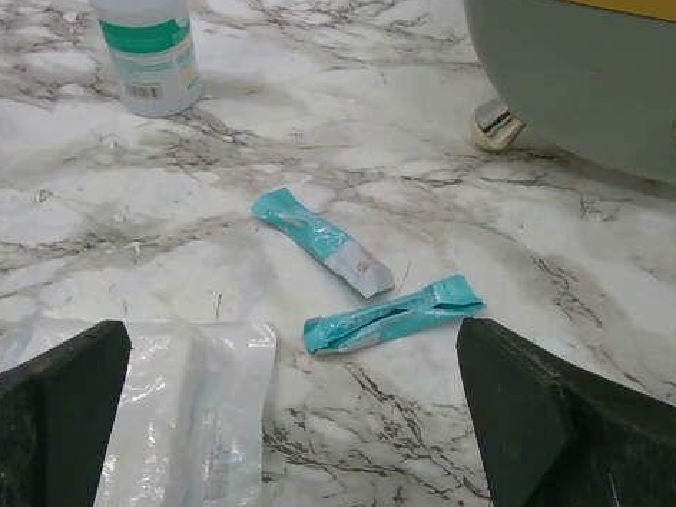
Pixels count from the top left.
> Depth reading at the point at <530, 457>? Reply in plain English.
Around 0.10 m.
> Checking: how far is the point at <224, 443> from my camera right now? Reply in plain English.
0.20 m, roughly.
> Check which of the point at <547, 86> and the point at <227, 421> is farther from the camera. Reply in plain English.
The point at <547, 86>.
> How far away does the point at <205, 65> sit from the point where this was shot? Reply in plain English.
Somewhere near 0.33 m.
> Let me know the depth of the point at <630, 254>. Reply in plain English.
It's 0.27 m away.
> How far away from the viewer does the point at <406, 301> sit? Reply in plain English.
Close to 0.24 m.
> What is the distance between the point at <224, 443> and the point at <547, 86>, measured point to point? Reply in plain English.
About 0.20 m.
